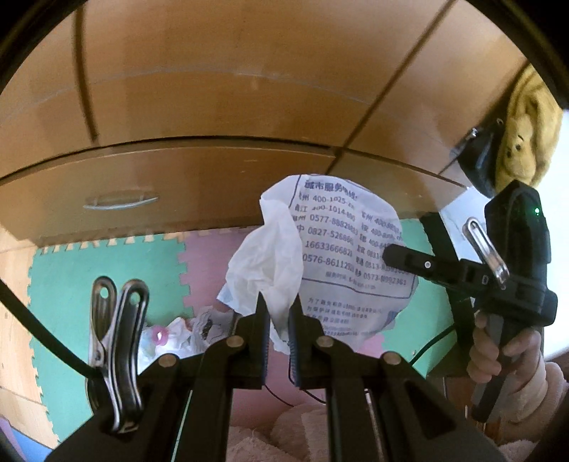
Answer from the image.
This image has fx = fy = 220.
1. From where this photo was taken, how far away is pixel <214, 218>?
442 mm.
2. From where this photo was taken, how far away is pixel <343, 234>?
133 mm.
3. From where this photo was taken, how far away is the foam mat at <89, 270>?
411 mm.
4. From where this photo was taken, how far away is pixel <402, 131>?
302 mm.
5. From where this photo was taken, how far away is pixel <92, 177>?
224 mm.
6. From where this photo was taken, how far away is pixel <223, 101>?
199 mm.
